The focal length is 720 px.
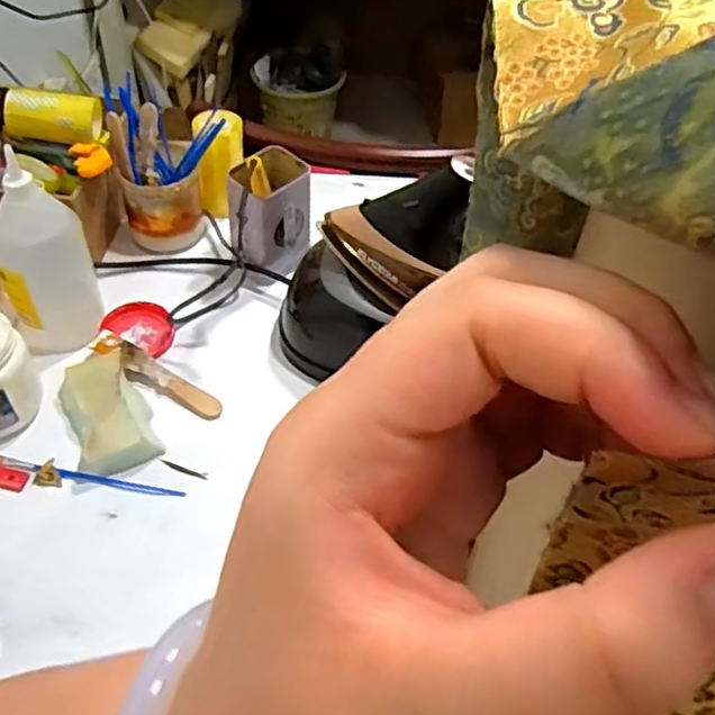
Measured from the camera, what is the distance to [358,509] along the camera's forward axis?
13.0cm

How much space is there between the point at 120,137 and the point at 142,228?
0.310 ft

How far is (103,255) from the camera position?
741 mm

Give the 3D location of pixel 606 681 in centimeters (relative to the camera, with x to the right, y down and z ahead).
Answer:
(3.5, 4.5, 10.6)

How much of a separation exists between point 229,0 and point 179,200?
4.009 ft

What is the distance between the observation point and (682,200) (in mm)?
116

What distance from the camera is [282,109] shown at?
1.972 meters

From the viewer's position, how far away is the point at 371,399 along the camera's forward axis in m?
0.129

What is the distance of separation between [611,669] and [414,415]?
1.90 inches

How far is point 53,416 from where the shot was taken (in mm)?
623

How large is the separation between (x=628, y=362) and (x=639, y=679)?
0.046 meters

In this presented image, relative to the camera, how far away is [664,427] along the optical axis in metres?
0.117

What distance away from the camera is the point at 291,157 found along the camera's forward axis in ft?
2.316

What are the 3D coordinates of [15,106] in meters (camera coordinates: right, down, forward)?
(-0.362, -0.267, 0.722)

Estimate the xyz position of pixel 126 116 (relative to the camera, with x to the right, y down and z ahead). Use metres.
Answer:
(-0.238, -0.249, 0.707)

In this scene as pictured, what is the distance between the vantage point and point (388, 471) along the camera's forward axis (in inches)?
5.18

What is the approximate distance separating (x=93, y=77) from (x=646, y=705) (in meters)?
1.814
